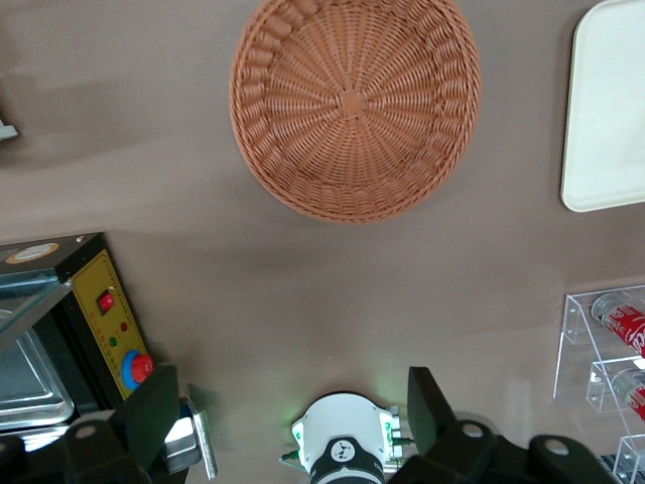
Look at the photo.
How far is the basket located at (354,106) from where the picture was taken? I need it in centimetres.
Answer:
About 49.7 centimetres.
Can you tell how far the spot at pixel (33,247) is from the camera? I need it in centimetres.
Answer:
About 53.6 centimetres.
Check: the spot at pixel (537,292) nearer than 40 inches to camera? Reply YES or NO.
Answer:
YES.
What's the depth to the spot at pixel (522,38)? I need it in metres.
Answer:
About 0.480 metres.
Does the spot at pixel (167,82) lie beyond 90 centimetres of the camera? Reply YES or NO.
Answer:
NO.
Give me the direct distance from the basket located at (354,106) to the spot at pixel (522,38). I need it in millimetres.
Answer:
About 222 millimetres.
